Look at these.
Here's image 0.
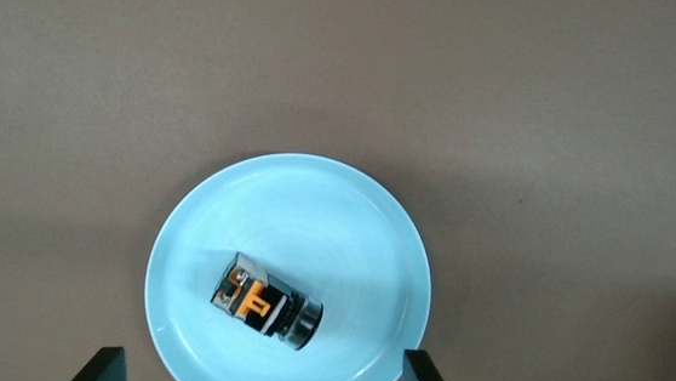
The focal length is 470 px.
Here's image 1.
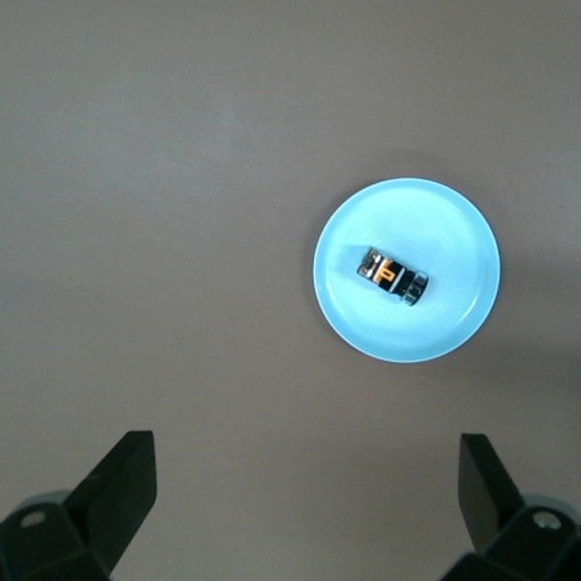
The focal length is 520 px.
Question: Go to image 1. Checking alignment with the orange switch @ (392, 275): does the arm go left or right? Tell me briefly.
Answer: From what I can see, right.

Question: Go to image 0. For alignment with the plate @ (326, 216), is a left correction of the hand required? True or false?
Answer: false

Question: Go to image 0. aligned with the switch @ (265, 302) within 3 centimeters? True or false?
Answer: true

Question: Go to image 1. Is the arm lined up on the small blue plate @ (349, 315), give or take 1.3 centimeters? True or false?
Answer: false

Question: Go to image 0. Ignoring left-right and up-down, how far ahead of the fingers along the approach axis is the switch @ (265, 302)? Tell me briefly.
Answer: 12.3 centimeters along the approach axis.

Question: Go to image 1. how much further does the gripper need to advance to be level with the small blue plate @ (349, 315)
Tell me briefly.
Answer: The small blue plate @ (349, 315): 37.4 centimeters.

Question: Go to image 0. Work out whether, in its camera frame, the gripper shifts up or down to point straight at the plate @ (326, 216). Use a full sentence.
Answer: It has to go up to point at the plate @ (326, 216).

